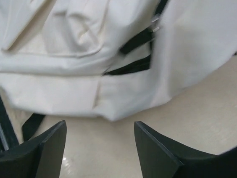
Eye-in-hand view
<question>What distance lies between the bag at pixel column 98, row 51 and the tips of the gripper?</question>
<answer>~0.09 metres.</answer>
